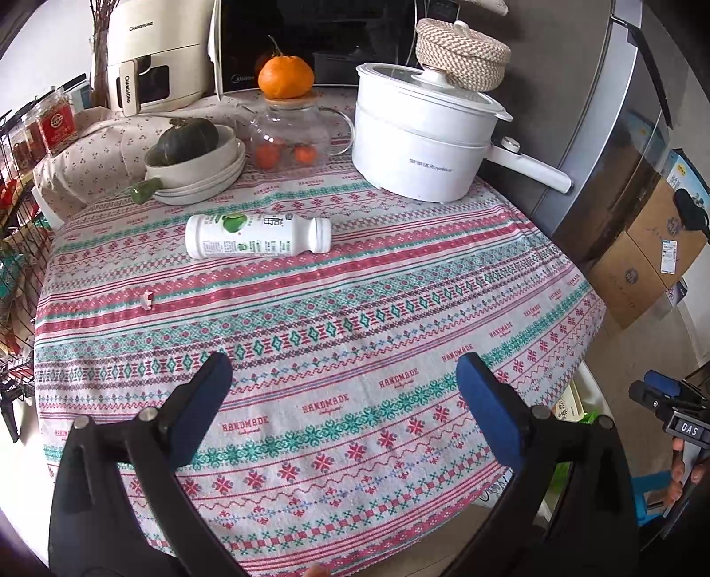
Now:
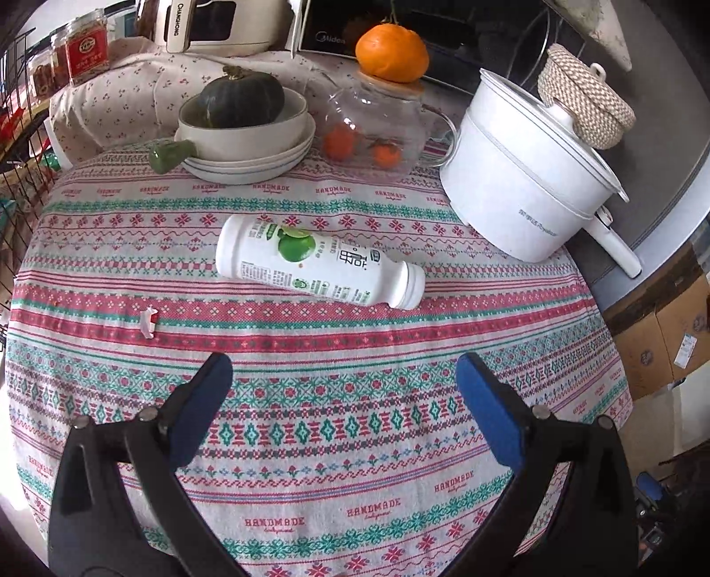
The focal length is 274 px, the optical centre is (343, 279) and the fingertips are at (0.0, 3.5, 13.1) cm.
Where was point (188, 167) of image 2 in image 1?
[159, 198]
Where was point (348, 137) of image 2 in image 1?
[270, 149]
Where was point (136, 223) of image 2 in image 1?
[128, 244]
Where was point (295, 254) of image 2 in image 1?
[234, 227]
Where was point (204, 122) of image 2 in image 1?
[164, 162]
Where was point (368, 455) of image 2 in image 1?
[311, 358]
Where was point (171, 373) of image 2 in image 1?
[165, 327]
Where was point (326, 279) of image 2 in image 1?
[257, 238]
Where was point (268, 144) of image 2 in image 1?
[212, 166]
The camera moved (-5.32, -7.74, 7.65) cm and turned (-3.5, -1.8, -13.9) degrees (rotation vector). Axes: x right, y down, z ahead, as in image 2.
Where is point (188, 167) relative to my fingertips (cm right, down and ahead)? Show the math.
In image 1: (159, 198)
Lens distortion: too large to triangulate
Depth by eye ≈ 23.9 cm
Right of the camera ≈ -16.5 cm
Down from the camera ≈ -11.9 cm
Offset = (right, down, depth) − fingertips = (-16.5, -11.9, 23.9) − (0.0, 3.5, 13.1) = (-16.5, -15.4, 10.8) cm
Between the fingers? no
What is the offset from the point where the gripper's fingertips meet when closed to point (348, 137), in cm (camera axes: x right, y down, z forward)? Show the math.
In image 1: (270, 149)
Lens distortion: too large to triangulate
Depth by eye ≈ 29.5 cm
Right of the camera ≈ 0.5 cm
Down from the camera ≈ -17.0 cm
Offset = (right, down, depth) − fingertips = (0.5, -17.0, 29.5) − (0.0, 3.5, 13.1) = (0.5, -20.5, 16.4) cm
Between the fingers? no
